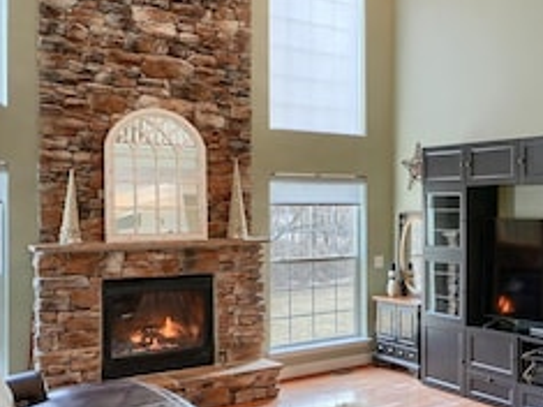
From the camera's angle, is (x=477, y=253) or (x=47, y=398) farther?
(x=477, y=253)

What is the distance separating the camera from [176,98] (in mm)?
6326

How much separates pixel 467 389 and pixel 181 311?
2693 mm

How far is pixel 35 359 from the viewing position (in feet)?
18.3

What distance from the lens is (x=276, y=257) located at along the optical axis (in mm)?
6909

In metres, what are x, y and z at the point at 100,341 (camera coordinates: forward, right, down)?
(5.73, -1.36, 1.13)

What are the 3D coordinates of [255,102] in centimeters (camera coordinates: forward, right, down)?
(674, -12, -99)

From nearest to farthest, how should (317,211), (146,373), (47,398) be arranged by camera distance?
(47,398), (146,373), (317,211)

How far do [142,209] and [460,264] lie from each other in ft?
9.50

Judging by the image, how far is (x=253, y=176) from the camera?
22.0 feet

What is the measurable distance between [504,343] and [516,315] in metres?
0.32

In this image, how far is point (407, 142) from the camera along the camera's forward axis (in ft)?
23.9

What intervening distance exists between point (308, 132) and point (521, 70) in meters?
2.24

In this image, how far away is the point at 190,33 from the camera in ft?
21.0

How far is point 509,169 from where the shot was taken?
5.54m

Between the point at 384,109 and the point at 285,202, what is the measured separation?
162 cm

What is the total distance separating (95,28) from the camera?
19.6ft

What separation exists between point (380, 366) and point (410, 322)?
2.32 ft

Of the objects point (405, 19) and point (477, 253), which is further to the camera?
point (405, 19)

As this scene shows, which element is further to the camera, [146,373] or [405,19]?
[405,19]

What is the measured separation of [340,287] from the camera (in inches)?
286

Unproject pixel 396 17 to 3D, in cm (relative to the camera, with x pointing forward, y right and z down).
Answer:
(747, 144, -210)

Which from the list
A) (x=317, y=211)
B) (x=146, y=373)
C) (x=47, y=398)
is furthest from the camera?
(x=317, y=211)
